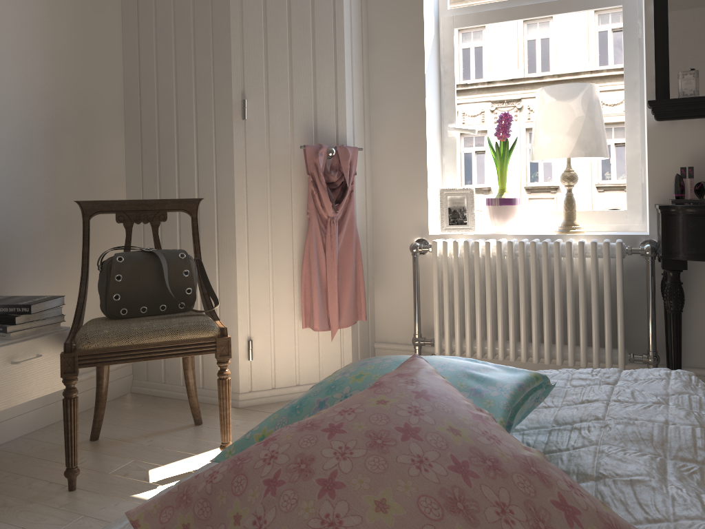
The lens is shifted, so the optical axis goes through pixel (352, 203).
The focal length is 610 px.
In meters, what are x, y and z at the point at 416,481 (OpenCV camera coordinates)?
(0.05, 0.22, 0.49)

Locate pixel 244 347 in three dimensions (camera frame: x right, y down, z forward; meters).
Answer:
(-0.46, 0.62, 2.60)

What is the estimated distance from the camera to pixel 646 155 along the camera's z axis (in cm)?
260

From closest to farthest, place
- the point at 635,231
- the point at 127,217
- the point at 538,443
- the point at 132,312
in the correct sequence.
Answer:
1. the point at 538,443
2. the point at 132,312
3. the point at 127,217
4. the point at 635,231

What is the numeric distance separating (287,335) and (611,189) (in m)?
1.62

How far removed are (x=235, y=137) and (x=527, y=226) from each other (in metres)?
1.46

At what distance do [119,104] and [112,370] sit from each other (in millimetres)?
1212

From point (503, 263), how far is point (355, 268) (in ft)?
2.16

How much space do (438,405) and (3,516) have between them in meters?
1.70

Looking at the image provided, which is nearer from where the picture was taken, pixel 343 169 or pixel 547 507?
pixel 547 507

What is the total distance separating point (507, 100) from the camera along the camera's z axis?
3.00m

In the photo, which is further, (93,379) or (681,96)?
(93,379)

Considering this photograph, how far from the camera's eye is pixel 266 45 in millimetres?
2643

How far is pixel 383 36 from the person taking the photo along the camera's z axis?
9.82ft

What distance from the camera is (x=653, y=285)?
2.42 meters

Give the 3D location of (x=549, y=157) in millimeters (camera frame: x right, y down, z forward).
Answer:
(848, -197, 2613)

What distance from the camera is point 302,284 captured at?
8.63ft

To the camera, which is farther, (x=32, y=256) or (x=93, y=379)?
(x=93, y=379)

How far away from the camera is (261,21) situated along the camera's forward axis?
2.63 m

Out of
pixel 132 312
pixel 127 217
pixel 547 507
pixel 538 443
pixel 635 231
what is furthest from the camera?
pixel 635 231

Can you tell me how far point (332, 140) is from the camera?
2.74 m

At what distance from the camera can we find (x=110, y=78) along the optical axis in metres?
2.76

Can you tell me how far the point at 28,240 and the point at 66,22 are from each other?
0.92m
